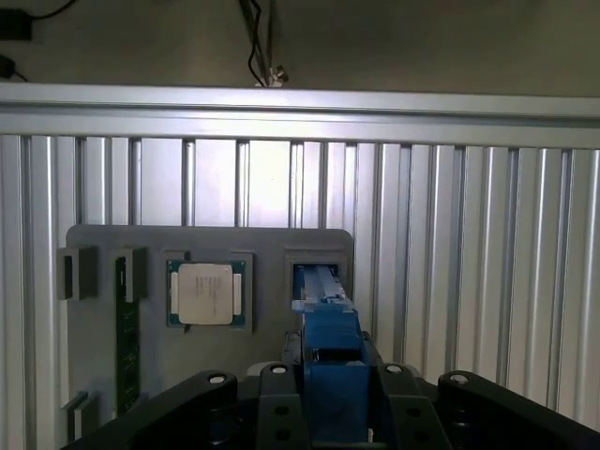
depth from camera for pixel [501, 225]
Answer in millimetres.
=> 274mm
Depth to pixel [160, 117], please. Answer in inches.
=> 10.5in
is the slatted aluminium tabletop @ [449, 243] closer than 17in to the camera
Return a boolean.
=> True
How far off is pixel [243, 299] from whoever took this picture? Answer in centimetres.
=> 25.4cm
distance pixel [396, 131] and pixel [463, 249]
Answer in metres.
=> 0.101m
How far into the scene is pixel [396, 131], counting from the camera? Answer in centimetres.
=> 26.9cm
